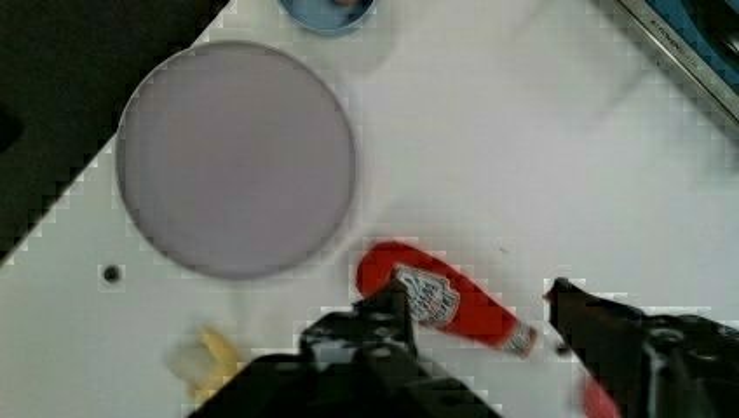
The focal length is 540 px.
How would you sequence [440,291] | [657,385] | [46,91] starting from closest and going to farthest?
1. [657,385]
2. [440,291]
3. [46,91]

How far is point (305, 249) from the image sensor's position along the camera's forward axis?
1.900 ft

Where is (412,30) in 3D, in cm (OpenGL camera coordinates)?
(3.7, 18.8, -58.4)

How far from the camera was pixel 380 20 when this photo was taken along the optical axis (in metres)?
0.581

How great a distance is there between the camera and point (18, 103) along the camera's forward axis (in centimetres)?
133.5

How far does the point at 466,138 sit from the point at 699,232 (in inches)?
10.99

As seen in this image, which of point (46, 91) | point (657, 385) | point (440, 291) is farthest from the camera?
point (46, 91)

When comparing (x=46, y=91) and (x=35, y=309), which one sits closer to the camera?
(x=35, y=309)

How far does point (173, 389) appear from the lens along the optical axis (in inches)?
22.50

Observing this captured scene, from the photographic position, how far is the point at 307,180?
1.895 ft

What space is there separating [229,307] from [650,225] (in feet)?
1.538

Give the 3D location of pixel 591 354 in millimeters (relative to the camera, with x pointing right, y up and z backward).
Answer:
(62, -44, -157)

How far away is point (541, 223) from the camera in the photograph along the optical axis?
0.592 meters

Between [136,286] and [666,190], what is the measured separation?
1.915ft

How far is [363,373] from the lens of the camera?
104 millimetres

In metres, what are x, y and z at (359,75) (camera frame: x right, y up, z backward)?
(-0.019, 0.138, -0.582)

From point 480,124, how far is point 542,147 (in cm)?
7.4

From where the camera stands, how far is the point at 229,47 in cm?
55.5

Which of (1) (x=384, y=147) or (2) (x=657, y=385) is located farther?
(1) (x=384, y=147)

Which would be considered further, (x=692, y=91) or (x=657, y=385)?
(x=692, y=91)

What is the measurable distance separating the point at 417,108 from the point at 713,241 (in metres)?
0.359

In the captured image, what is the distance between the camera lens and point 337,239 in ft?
1.909

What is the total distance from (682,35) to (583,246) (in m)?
0.239
